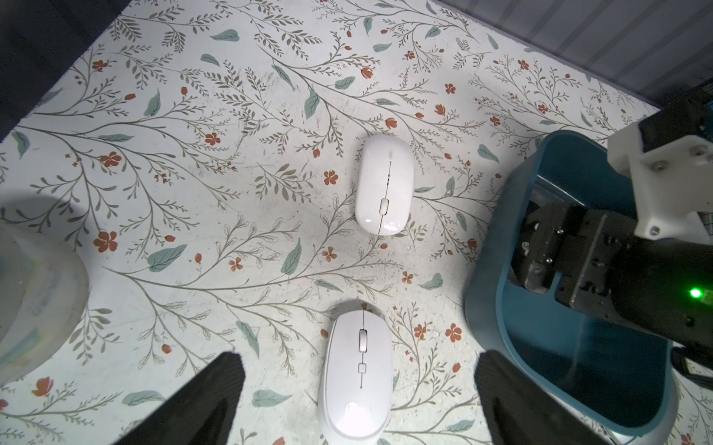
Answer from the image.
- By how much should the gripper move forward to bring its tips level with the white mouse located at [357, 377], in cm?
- about 6.7 centimetres
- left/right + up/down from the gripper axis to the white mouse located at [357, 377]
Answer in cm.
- right 0.1 centimetres, down 11.2 centimetres
